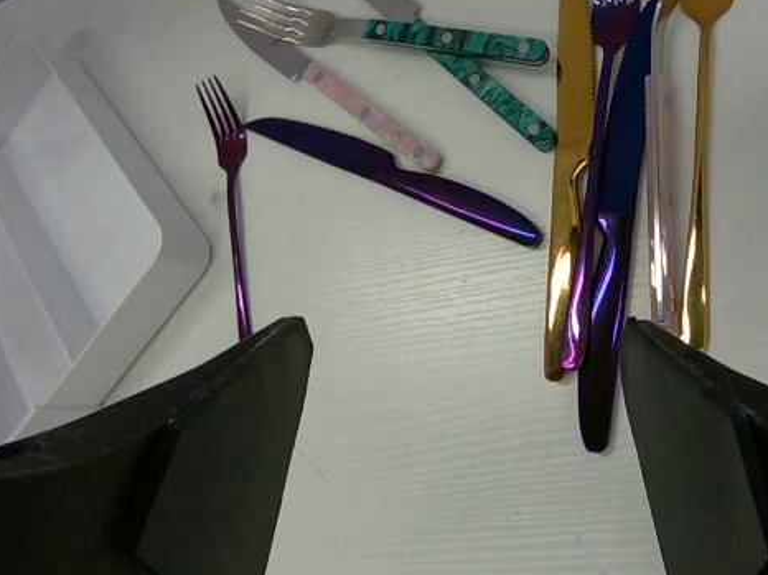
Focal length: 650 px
Prompt: Estimate the distance from the fingertips to the teal-handled fork. Report lengths in inches.
Response: 9.2 inches

Prompt: Is the purple knife at x=409, y=180 less than 16 inches from where the fingers end?
Response: Yep

Prompt: Camera view: the pink-handled knife at x=343, y=101 left or right of the gripper?
Response: Left

Prompt: What's the approach-axis offset to the teal-handled knife at x=483, y=89 from the fingertips in inches?
Response: 7.6 inches

Prompt: quick check: the teal-handled knife at x=483, y=89 left or right of the tool tip
Response: Right

Prompt: Would the pink-handled knife at x=343, y=101 remain out ahead of the end effector after it moves 15 inches forward?
Response: Nope

